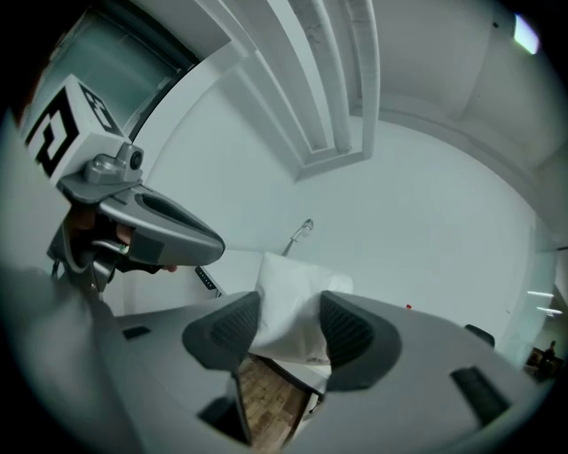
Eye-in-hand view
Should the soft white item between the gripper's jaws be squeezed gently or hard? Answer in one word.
Gently
So how far away from us is the point at column 335, row 182 in this picture?
About 100.8 cm
Please compute the straight-line distance between the point at column 379, row 180 and the spot @ column 290, row 310.
About 110.0 cm
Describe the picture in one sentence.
A fisheye view shows dark ridged jaws around a soft white item, with another grey hand-held device bearing a black-and-white marker cube at the left, in a pale room with pipes along the ceiling.
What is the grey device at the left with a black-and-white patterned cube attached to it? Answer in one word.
Gripper
